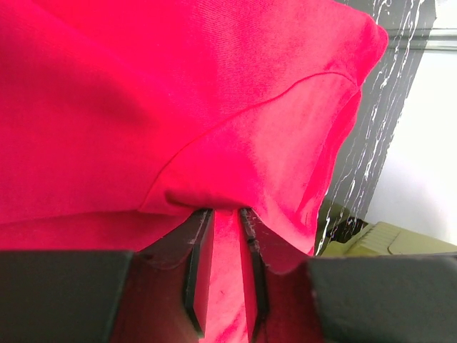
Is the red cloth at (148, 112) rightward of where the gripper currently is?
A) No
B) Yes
A)

